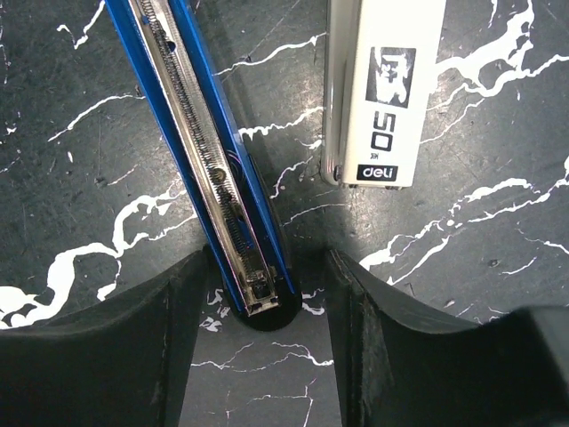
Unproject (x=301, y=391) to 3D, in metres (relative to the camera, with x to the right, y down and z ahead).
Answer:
(0.008, 0.083, 0.166)

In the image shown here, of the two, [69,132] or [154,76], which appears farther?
[69,132]

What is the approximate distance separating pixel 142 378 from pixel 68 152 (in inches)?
4.32

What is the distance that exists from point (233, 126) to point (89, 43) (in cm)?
6.9

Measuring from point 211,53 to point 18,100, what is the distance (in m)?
0.081

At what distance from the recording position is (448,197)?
14.9 cm

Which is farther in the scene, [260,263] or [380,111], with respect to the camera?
[260,263]

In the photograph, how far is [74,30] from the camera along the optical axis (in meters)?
0.136

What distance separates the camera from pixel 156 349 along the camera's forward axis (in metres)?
0.085

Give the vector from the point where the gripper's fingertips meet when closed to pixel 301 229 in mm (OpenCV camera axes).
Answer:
(15, -11, 2)

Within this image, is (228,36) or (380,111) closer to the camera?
(380,111)

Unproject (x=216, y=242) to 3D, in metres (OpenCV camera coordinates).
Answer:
(-0.026, 0.010, 0.132)

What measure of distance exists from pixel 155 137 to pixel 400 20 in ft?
0.329

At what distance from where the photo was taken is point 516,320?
0.123 feet

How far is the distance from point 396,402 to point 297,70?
120mm

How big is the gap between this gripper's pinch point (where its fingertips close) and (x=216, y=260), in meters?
0.021

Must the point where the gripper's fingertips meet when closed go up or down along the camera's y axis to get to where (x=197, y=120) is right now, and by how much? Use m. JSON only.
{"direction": "up", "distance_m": 0.050}

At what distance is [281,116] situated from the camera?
0.142 m

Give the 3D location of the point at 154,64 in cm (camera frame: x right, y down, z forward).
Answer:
(-4.5, -5.3, 12.0)

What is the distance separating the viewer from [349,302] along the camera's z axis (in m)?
0.101

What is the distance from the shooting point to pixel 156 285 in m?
0.099

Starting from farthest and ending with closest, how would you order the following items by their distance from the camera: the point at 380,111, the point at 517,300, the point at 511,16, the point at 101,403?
1. the point at 517,300
2. the point at 511,16
3. the point at 380,111
4. the point at 101,403

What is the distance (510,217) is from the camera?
15.1cm

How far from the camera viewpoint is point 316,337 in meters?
0.161

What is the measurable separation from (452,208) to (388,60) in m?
0.078

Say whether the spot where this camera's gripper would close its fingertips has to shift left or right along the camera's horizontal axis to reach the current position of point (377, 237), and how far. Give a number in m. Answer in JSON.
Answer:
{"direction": "right", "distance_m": 0.048}

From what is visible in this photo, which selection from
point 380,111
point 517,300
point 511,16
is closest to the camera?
point 380,111
